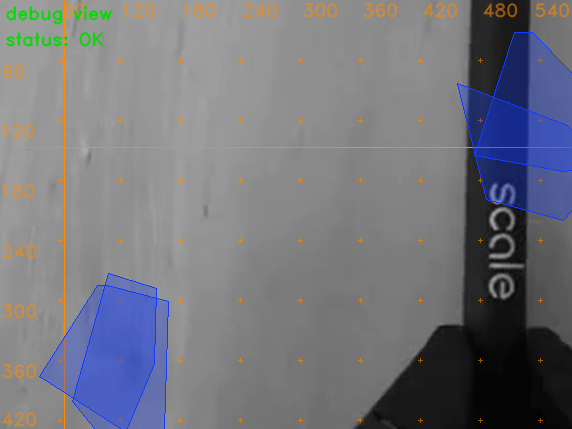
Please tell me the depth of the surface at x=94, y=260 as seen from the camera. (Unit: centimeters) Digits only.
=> 9.9
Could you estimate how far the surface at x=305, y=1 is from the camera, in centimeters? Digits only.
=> 9.4
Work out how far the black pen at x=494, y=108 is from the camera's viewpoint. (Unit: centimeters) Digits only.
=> 8.5
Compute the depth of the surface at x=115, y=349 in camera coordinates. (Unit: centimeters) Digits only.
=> 9.8
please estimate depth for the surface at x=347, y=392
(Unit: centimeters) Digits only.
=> 8.9
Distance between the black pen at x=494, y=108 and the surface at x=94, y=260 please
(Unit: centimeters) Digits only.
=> 5.8
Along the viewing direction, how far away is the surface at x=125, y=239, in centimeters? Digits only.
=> 9.8
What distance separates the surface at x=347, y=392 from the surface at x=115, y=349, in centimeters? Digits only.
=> 3.2
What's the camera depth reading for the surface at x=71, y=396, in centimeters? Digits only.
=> 9.9
